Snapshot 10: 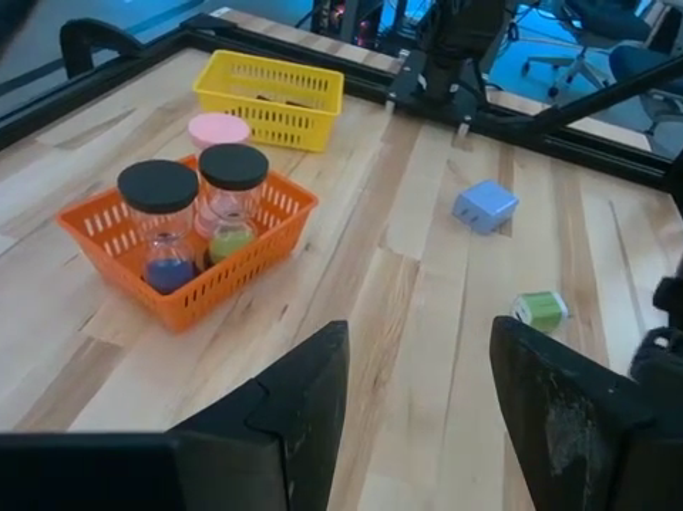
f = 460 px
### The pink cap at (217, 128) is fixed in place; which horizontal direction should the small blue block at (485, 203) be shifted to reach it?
left

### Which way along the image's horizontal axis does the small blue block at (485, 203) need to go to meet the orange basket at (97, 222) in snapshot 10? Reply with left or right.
left

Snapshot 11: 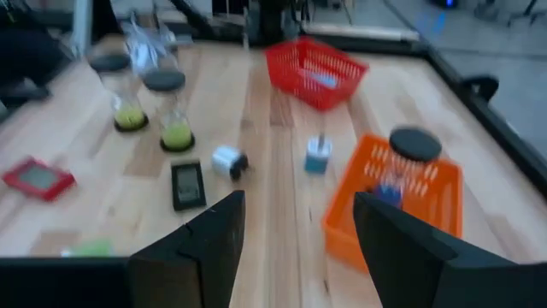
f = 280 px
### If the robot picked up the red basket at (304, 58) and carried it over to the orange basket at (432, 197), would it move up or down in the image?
down

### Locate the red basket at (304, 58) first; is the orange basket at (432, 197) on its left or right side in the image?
right

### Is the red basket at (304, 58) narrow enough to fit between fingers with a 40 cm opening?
yep

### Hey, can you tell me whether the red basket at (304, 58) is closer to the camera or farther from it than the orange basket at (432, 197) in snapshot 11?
farther

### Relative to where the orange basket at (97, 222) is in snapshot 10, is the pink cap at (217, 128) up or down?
up

